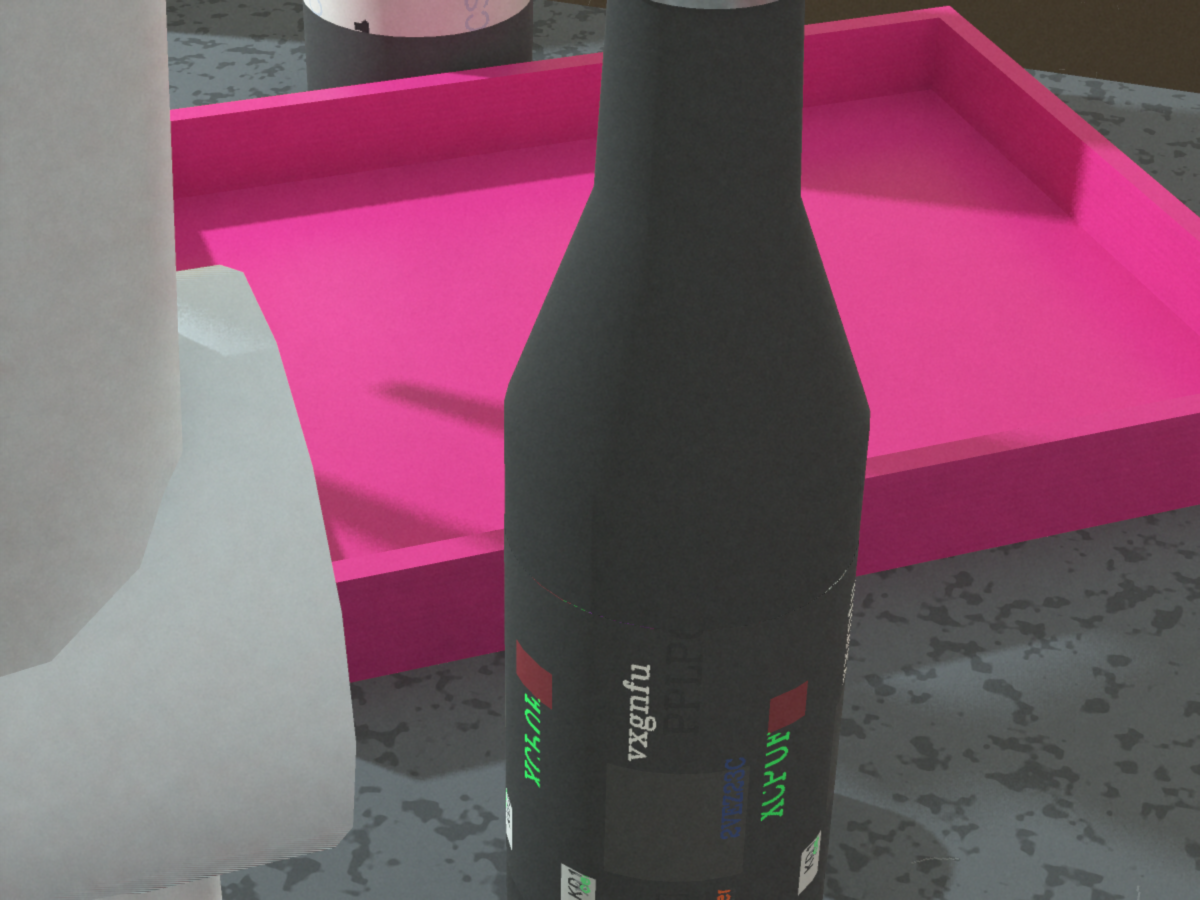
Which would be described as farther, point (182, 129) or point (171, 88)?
point (171, 88)

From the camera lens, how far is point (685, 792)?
0.387 m

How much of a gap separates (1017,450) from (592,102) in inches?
9.50

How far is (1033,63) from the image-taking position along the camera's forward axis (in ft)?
7.437

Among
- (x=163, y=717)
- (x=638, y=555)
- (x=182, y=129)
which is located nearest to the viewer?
(x=163, y=717)

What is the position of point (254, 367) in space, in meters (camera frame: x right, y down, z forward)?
(-0.038, -0.009, 0.258)

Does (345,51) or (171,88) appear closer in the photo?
(345,51)

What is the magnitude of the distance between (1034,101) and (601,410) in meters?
0.411

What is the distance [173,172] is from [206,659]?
487 mm

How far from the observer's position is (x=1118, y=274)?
0.691 metres

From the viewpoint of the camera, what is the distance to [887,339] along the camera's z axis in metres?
0.658

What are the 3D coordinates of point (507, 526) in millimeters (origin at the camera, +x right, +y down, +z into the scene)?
(-15, 13, 386)

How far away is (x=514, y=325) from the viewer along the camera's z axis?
661mm

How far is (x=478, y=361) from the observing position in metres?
0.644

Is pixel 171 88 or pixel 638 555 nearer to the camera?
pixel 638 555

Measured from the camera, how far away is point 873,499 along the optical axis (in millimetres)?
559

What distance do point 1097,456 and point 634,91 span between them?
0.273m

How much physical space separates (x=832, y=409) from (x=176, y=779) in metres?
0.144

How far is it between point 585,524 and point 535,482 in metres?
0.011

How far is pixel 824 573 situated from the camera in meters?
0.374

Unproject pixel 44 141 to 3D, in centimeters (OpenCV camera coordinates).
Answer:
(-4.7, -2.6, 19.4)

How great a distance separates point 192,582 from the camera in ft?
0.813

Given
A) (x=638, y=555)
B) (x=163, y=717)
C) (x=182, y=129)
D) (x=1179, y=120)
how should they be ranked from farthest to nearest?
(x=1179, y=120) → (x=182, y=129) → (x=638, y=555) → (x=163, y=717)
